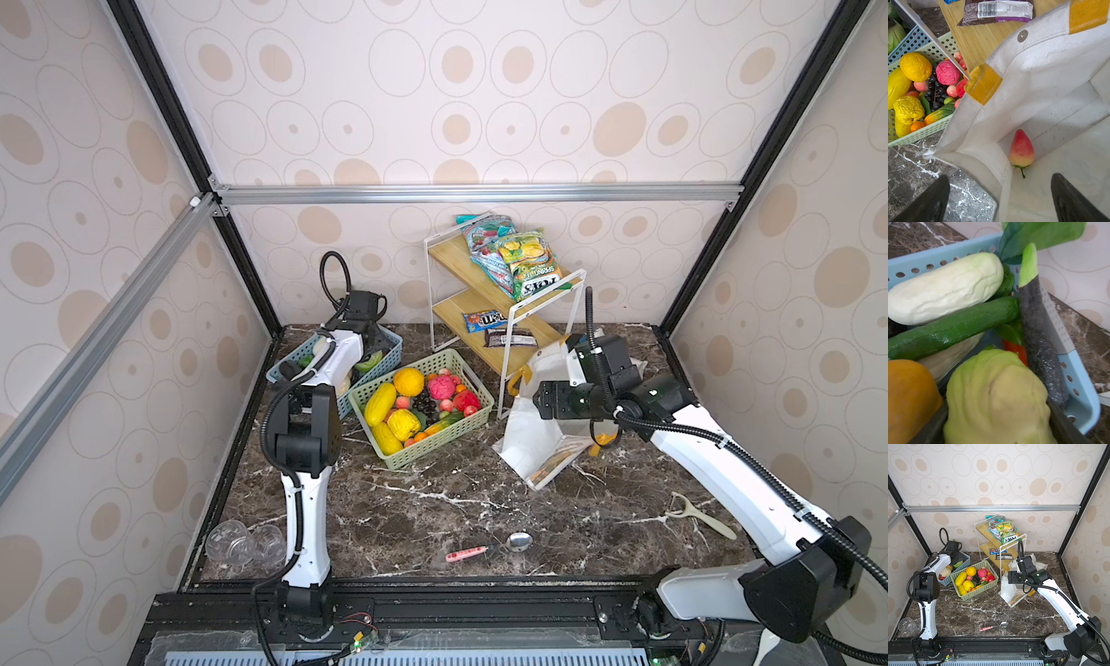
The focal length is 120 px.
### What 3D move, in the hand's own frame, puts the fingertips on the grocery bag at pixel column 1044, row 63?
67 millimeters to the right, 62 millimeters up and 128 millimeters forward

